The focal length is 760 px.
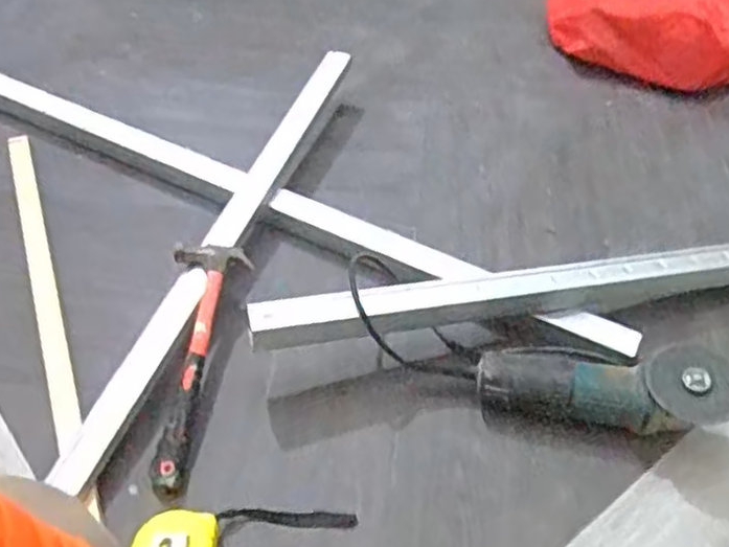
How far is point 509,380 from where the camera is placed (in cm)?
81.2

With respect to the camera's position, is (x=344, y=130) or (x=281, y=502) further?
(x=344, y=130)

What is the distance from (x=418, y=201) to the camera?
1.059 metres

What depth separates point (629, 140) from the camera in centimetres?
112.2

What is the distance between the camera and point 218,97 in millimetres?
1175

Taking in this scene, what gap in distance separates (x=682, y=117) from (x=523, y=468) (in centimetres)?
68.2

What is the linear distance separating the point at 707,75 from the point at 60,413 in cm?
106.1

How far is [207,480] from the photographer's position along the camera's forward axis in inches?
30.58

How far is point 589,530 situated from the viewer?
75.5cm

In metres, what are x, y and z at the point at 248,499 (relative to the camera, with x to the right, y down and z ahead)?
(-0.117, 0.228, 0.768)

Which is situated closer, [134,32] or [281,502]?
[281,502]

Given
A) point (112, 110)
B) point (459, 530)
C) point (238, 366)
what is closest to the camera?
point (459, 530)

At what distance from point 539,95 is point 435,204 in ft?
0.873

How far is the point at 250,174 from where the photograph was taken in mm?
1026

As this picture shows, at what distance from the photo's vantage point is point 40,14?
1.320 metres

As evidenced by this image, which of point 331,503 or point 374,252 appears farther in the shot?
point 374,252

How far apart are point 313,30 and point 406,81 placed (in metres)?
0.192

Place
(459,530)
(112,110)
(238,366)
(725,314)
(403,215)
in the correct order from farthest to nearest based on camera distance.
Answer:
(112,110)
(403,215)
(725,314)
(238,366)
(459,530)

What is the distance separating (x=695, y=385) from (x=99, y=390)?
2.043 feet

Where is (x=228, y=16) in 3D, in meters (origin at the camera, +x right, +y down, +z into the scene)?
(-0.225, -0.426, 1.277)

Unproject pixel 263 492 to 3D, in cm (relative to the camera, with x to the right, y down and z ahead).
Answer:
(-10.3, 22.2, 77.5)

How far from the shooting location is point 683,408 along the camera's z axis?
769 mm

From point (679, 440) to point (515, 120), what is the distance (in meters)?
0.522
